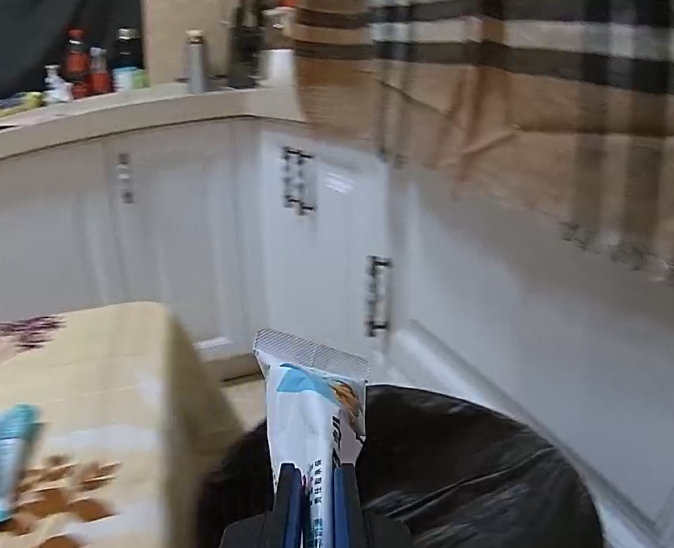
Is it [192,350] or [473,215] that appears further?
[473,215]

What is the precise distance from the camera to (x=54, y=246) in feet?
3.364

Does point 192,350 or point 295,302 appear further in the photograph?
point 295,302

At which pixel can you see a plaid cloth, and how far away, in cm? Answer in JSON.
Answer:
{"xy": [639, 39], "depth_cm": 22.5}

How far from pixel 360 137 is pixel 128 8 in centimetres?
132.7

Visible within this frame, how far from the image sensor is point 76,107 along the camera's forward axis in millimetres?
1393

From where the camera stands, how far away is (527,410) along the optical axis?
442mm

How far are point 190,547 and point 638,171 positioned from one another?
329mm

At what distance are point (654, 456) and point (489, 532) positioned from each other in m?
0.144

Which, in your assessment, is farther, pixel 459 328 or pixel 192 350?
pixel 459 328

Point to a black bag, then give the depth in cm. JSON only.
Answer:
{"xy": [478, 483], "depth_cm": 35.8}

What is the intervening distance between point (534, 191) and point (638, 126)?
0.323 ft

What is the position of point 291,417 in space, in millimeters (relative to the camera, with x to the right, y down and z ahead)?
(-13, 41, 137)

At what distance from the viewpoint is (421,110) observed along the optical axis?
0.435 m

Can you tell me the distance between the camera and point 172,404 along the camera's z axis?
11.33 inches

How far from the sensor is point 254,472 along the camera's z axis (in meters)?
0.354

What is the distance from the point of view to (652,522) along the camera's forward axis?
300 mm

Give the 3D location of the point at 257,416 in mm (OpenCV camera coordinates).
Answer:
(-200, 352, 1194)

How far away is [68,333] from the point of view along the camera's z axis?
1.195ft
